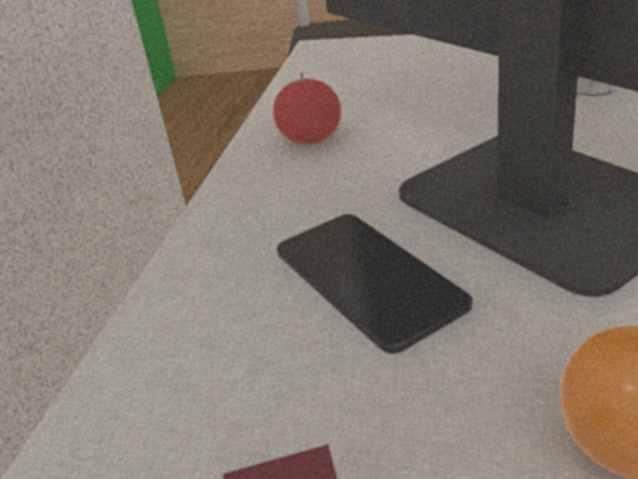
Q: depth of the phone @ [375, 282]
A) 47.5 centimeters
B) 31.0 centimeters
A: A
Q: Depth-wise, the point at [577, 357] or the point at [385, 49]: which comes first?
A) the point at [385, 49]
B) the point at [577, 357]
A: B
Q: camera to the point at [563, 131] distance pls
A) 27.8 centimeters
B) 136.7 centimeters
C) 80.4 centimeters
D) 47.3 centimeters
A: D
